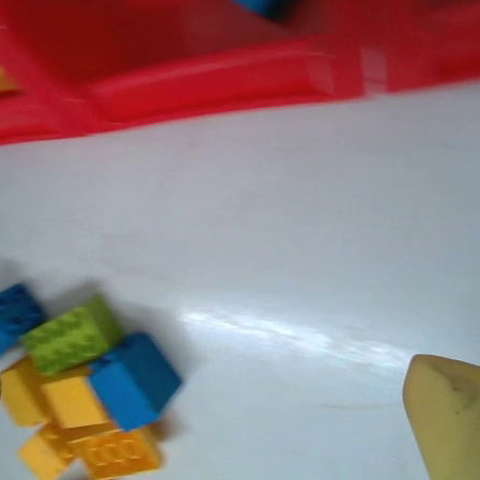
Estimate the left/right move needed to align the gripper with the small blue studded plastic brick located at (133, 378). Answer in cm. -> Approximately 3.6 cm left.
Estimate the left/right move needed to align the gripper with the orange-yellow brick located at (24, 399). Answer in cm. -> Approximately 11.4 cm left.
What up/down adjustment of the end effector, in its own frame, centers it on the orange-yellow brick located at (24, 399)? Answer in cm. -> The up/down offset of the orange-yellow brick located at (24, 399) from the tool axis, in the gripper's frame, is 15.1 cm down.
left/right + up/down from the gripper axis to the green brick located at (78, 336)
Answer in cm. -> The sideways and vertical offset from the gripper's axis to the green brick located at (78, 336) is 7.3 cm left and 9.9 cm down.
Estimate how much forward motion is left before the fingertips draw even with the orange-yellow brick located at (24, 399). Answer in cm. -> The orange-yellow brick located at (24, 399) is 12.0 cm ahead.
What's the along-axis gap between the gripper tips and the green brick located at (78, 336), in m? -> About 0.123 m.
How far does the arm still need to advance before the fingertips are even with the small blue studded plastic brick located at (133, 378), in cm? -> The small blue studded plastic brick located at (133, 378) is 9.3 cm ahead.
